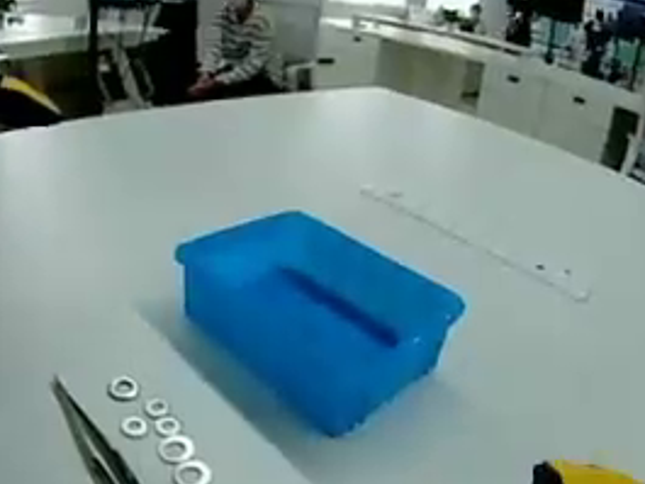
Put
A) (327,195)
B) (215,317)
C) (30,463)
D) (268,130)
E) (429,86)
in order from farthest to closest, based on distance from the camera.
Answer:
(429,86) > (268,130) > (327,195) > (215,317) > (30,463)

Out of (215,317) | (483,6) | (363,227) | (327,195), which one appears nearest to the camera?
(215,317)

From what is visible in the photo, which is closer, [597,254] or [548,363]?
[548,363]

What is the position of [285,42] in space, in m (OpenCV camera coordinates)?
(-0.175, -1.076, 2.625)

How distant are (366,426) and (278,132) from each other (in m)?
0.601

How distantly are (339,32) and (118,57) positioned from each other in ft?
5.317

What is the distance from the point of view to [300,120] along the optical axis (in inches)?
35.39

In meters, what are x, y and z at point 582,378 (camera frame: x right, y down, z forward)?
(0.205, 0.104, 0.354)

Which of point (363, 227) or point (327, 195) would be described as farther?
point (327, 195)

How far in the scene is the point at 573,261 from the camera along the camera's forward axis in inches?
21.08

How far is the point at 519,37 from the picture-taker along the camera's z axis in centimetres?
482.3

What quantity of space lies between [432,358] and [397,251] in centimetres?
18.3

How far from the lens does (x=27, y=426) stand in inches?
9.53

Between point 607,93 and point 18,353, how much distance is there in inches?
107.28

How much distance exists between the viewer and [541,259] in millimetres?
526

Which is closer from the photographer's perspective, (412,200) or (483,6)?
(412,200)

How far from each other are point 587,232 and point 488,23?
582.5cm

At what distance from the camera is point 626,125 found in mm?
2281

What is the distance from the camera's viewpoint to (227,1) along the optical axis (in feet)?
7.843

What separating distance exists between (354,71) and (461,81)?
80.9 centimetres

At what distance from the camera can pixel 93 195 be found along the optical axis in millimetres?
519

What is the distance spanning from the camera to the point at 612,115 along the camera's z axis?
219.1 centimetres

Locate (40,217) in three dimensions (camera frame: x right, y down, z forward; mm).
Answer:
(-281, -24, 459)
